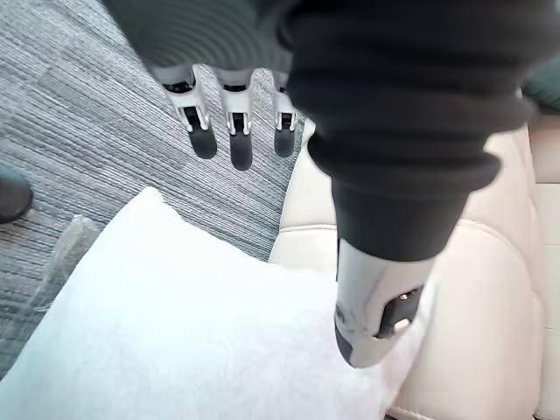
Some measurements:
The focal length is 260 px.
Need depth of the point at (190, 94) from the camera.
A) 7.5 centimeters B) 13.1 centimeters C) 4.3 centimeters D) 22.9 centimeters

B)

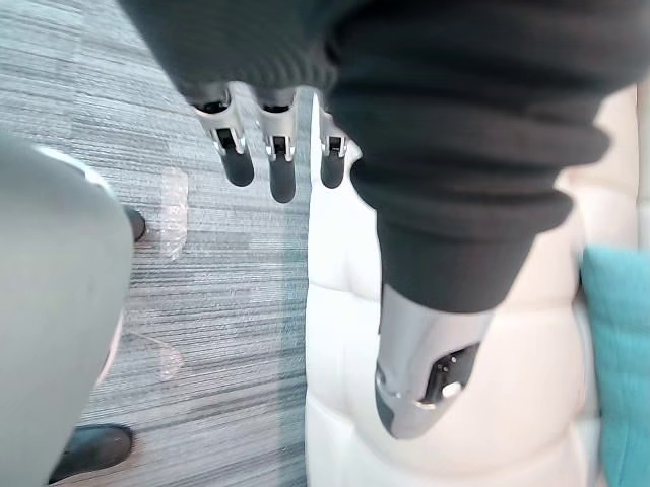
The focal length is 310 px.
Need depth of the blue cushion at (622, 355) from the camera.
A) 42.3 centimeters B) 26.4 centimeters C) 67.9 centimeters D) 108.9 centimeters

A)

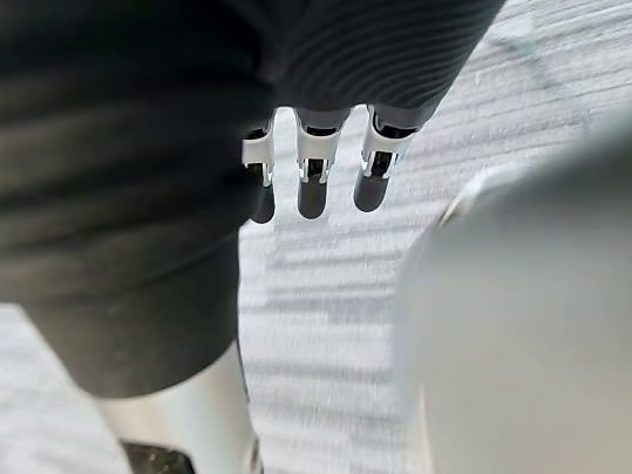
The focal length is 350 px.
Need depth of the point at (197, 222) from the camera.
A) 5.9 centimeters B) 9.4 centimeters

A)

